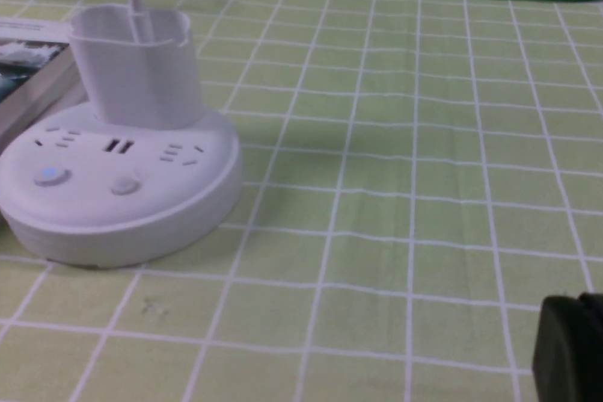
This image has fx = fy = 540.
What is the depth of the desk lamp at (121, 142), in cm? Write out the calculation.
Real span ≈ 13.2 cm
Endpoints: (16, 236), (198, 74)
Span in pixels = √((198 - 16)² + (236 - 74)²) = 244 px
Distance = focal length · real span / span in pixels = 540 · 13.2 / 244 = 29.2 cm
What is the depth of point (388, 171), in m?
0.367
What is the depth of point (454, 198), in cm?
34.9
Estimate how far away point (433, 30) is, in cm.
54.1
